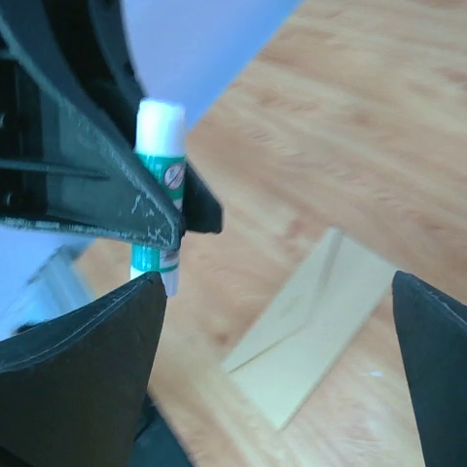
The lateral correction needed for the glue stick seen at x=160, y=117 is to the left.
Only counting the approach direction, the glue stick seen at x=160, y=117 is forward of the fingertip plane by 0.04 metres.
